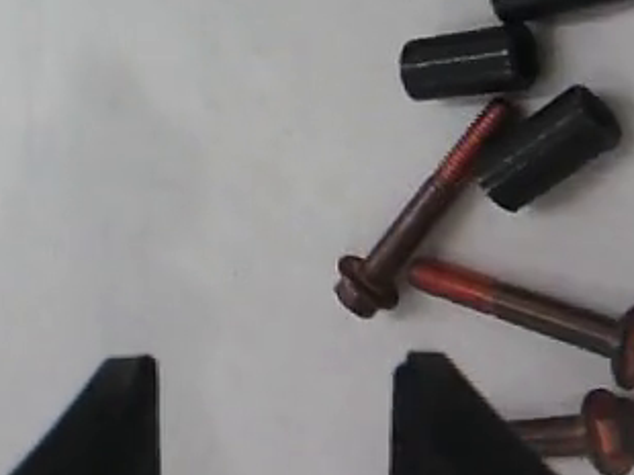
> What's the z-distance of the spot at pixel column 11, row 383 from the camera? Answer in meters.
approx. 0.429 m
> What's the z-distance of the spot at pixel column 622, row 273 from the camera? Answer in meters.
approx. 0.260 m
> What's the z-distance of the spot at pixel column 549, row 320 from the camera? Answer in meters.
approx. 0.260 m
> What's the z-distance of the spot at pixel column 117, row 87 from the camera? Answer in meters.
approx. 0.379 m
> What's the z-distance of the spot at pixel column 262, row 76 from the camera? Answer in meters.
approx. 0.332 m
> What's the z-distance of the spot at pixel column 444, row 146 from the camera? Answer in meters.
approx. 0.290 m
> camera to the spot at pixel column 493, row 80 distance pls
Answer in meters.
approx. 0.264 m
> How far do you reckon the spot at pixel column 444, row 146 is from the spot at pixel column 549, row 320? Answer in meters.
approx. 0.059 m
